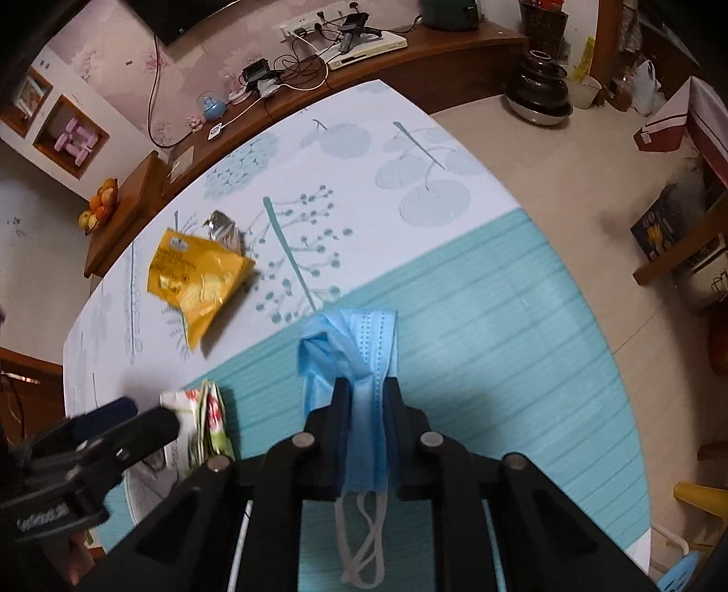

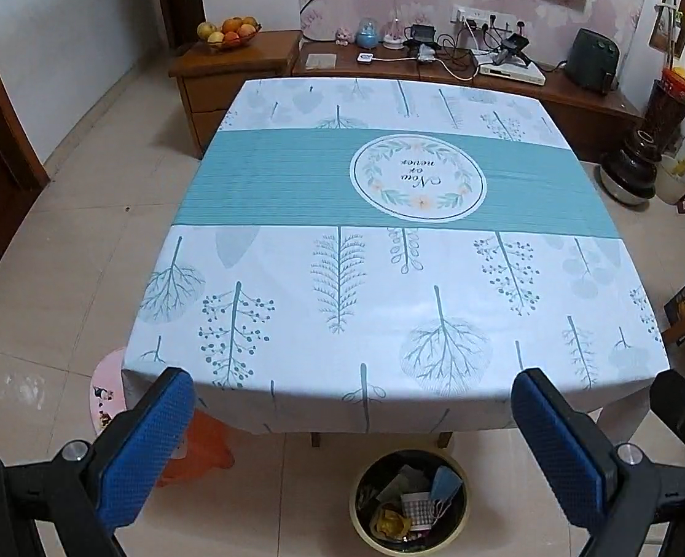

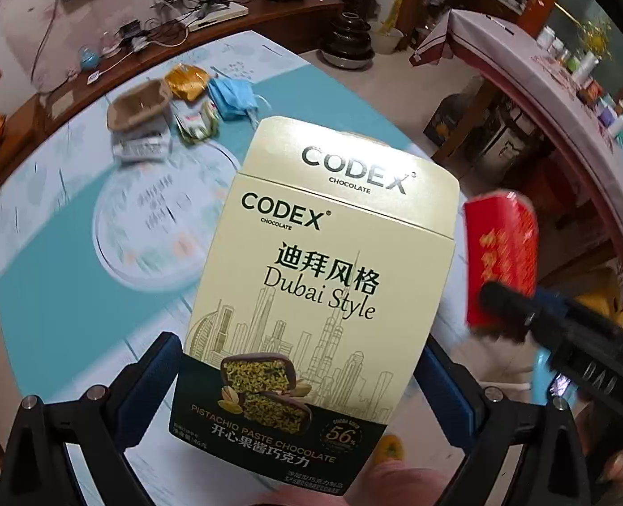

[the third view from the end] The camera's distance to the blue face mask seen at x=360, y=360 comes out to 0.12m.
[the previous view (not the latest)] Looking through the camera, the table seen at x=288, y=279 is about 0.42m away.
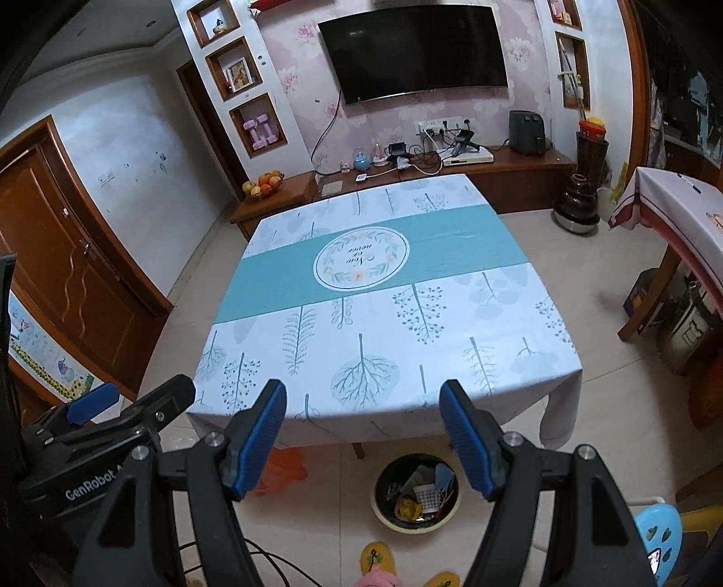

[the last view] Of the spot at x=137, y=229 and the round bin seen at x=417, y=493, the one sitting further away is the spot at x=137, y=229.
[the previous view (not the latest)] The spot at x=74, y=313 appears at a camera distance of 0.22m.
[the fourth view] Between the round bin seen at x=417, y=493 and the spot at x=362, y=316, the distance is 0.53m.
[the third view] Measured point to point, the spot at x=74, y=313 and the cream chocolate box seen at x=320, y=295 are 0.31m apart.
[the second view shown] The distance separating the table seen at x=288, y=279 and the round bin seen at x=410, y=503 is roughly 0.56m.
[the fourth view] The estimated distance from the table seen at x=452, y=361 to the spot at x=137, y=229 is 2.45m.
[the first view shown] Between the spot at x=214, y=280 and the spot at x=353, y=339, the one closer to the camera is the spot at x=353, y=339.
